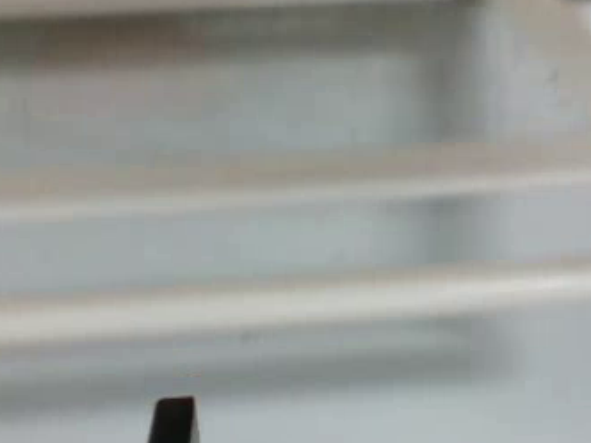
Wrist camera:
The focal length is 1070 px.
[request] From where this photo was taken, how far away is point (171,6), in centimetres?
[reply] 57 cm
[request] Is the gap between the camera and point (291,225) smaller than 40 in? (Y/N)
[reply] Y
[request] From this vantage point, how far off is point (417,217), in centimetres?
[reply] 55 cm
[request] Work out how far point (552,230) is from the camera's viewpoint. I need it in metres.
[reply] 0.55 m
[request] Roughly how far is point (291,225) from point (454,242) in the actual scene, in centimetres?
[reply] 8 cm
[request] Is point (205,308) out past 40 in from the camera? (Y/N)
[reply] N
